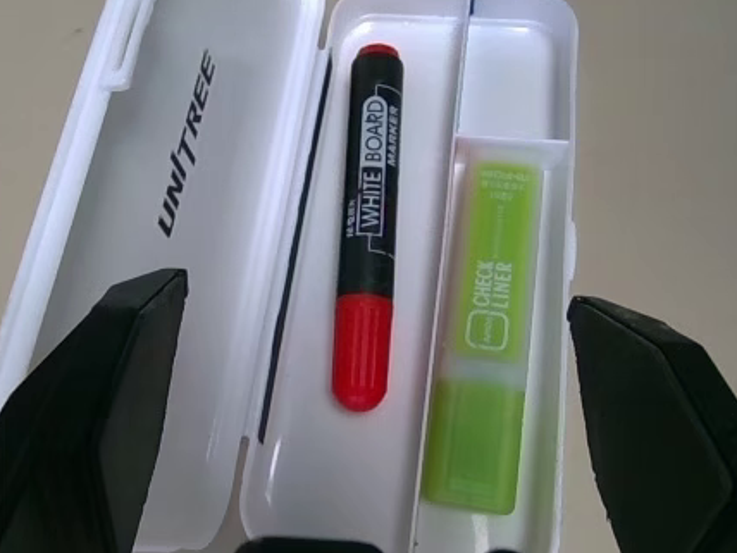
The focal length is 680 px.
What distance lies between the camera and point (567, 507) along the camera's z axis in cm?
19.3

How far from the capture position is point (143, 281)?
0.109 metres

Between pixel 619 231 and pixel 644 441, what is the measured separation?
5.45 inches

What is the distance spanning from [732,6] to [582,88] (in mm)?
63

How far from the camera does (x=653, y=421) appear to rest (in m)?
0.095

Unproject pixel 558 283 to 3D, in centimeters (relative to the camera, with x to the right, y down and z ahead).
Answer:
(5.8, 0.2, 21.4)

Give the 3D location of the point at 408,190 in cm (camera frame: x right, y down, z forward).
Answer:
(1.3, -2.9, 22.9)

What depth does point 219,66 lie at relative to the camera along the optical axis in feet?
0.636

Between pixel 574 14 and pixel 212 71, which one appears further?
pixel 574 14

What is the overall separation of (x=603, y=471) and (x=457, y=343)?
0.092 m

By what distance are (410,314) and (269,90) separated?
0.086m

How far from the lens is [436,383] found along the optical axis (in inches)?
7.80

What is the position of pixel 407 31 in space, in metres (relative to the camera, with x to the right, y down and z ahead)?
(0.014, -0.090, 0.254)

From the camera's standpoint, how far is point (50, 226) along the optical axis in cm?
12.6

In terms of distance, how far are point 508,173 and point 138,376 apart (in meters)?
0.155

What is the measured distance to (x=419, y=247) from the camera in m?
0.222

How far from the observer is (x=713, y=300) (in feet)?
0.695

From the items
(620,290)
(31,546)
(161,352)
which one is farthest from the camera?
(620,290)

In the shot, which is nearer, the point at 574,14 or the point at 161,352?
the point at 161,352

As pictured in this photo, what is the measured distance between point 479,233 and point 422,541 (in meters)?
0.092

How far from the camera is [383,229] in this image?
0.213 meters

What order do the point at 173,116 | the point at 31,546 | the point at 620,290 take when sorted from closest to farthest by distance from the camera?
the point at 31,546
the point at 173,116
the point at 620,290

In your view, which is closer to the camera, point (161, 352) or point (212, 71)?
point (161, 352)
